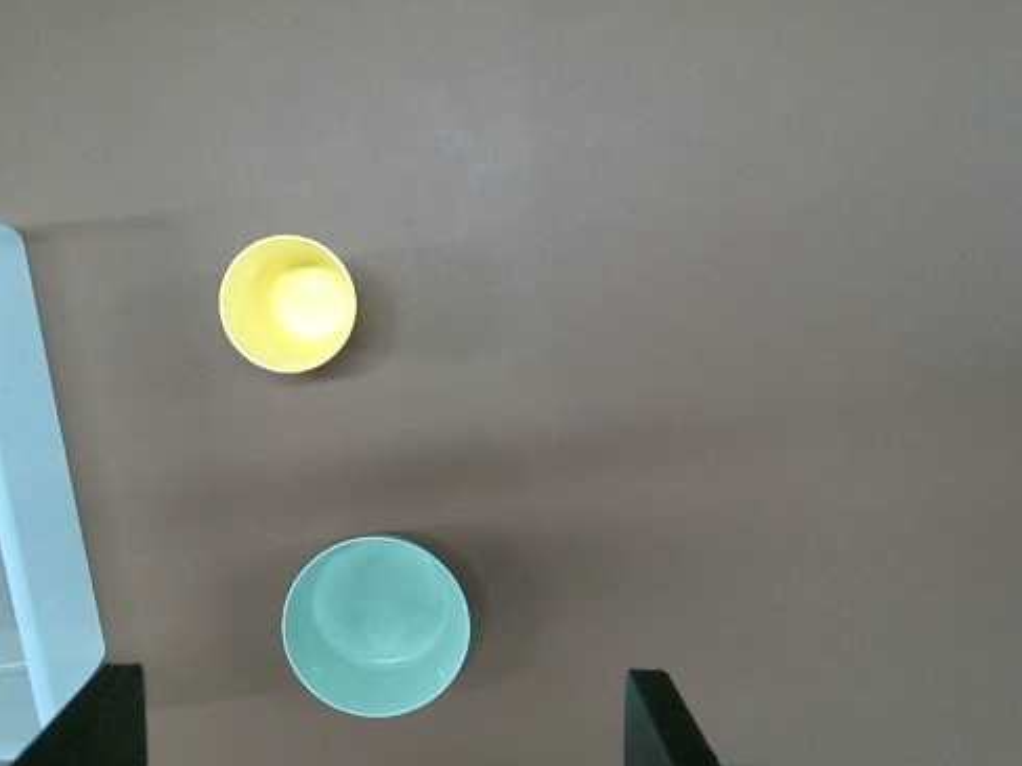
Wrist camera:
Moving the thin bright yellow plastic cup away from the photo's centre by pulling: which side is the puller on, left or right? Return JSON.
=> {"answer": "left"}
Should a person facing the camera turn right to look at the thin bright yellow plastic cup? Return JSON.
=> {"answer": "yes"}
